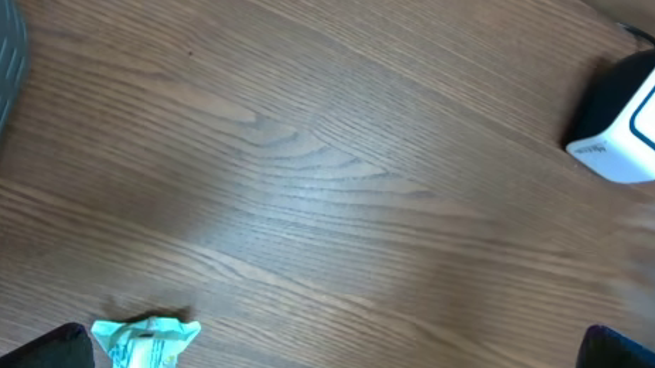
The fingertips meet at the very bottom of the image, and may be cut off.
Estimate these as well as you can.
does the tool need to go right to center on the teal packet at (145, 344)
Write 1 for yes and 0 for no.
0
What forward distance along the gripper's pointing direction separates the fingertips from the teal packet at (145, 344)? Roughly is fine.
184 millimetres
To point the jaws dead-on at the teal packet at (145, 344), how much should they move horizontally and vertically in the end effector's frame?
137 millimetres left, 183 millimetres down
